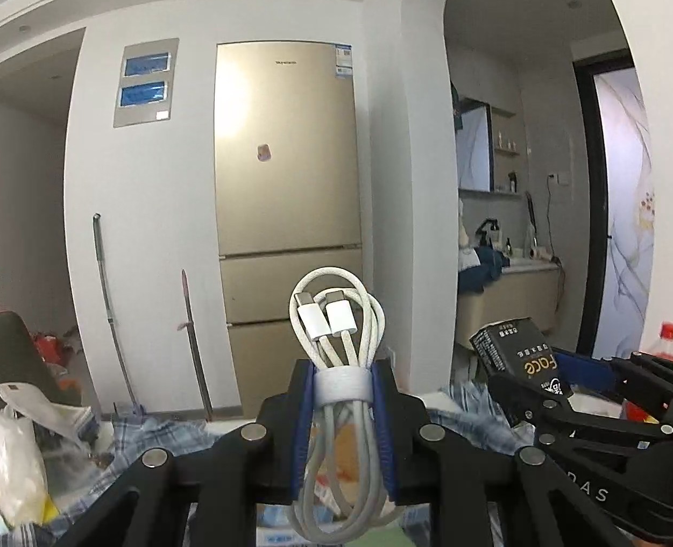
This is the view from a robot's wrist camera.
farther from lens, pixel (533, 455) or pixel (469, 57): Pixel (469, 57).
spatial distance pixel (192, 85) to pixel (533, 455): 1.85 meters.
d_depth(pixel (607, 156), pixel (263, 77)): 0.34 meters.
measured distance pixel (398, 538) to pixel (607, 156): 2.14 meters.
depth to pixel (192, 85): 1.39 meters.
